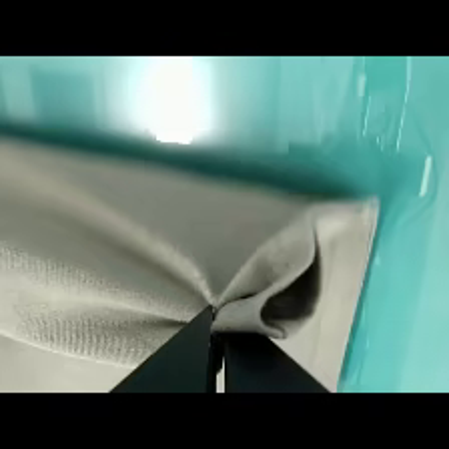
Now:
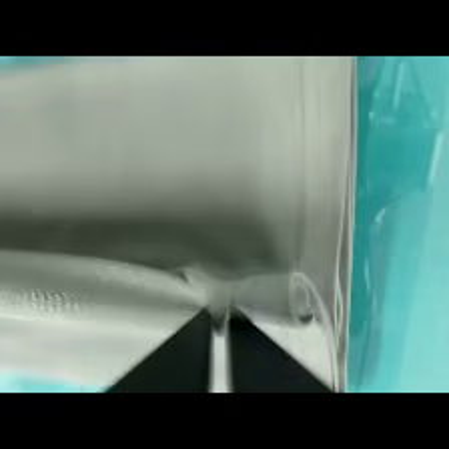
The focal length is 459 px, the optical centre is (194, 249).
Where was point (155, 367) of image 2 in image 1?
on the gripper
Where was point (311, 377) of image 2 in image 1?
on the gripper
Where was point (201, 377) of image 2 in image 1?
on the gripper
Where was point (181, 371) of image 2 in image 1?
on the gripper
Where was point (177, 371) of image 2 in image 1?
on the gripper
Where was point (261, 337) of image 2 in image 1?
on the gripper
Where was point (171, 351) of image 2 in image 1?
on the gripper
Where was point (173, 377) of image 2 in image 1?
on the gripper
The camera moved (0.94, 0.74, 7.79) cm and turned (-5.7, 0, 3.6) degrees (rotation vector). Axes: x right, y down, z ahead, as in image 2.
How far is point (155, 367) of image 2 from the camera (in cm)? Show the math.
In image 1: it moves with the camera, so can't triangulate
Depth ≈ 11.4 cm
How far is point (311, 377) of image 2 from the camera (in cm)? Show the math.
In image 1: it moves with the camera, so can't triangulate
Depth ≈ 11.2 cm
